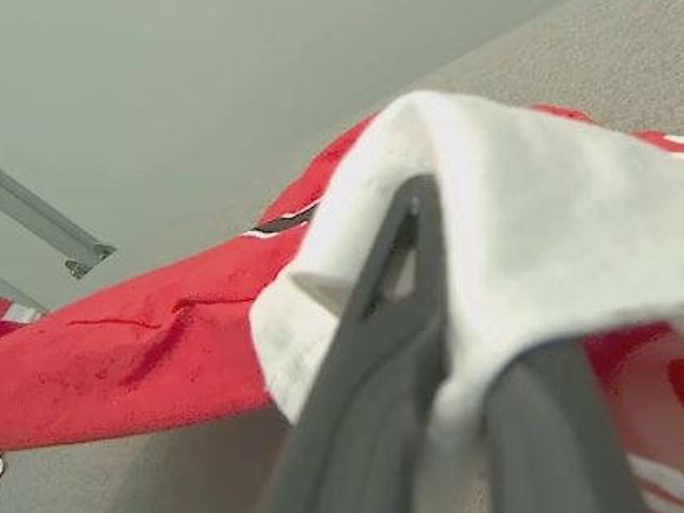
A string stretched from the spot at column 250, row 204 to the spot at column 451, row 141 would measure 45 centimeters.
The spot at column 384, row 154 lies at a distance from the spot at column 537, row 40 of about 33 centimeters.
Comparing the spot at column 537, row 40 and the spot at column 250, row 204, the smaller distance from the camera belongs to the spot at column 537, row 40.
